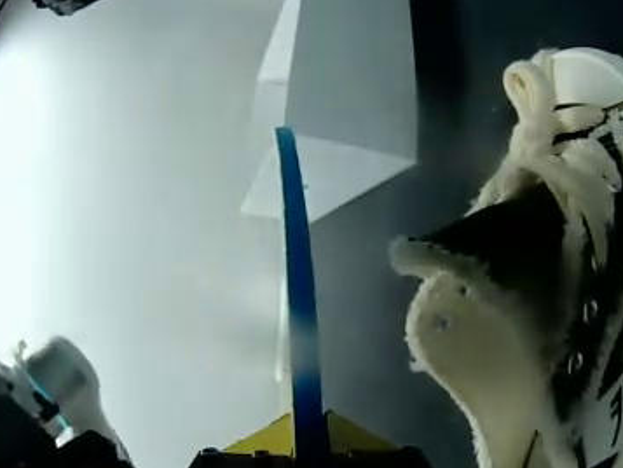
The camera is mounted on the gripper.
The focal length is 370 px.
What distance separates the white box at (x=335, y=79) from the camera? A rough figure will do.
Approx. 35 centimeters.
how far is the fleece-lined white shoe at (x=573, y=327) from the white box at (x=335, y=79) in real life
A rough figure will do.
Approx. 33 centimeters.
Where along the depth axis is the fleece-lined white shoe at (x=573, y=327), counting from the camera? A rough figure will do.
Approx. 9 centimeters.
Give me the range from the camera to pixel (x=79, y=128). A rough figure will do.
Approx. 137 centimeters.
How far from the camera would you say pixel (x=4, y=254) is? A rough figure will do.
Approx. 122 centimeters.
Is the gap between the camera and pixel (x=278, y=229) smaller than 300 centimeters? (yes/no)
Yes.
